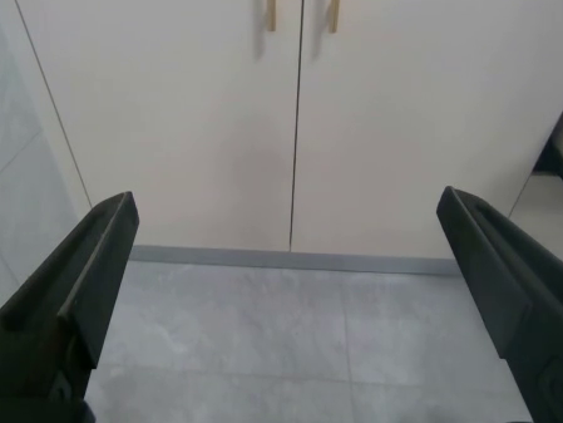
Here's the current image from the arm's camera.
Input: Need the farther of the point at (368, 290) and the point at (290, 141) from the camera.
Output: The point at (368, 290).
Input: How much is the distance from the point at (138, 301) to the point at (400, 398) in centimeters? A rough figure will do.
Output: 59 cm.
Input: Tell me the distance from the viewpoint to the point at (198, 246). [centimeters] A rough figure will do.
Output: 87 cm.
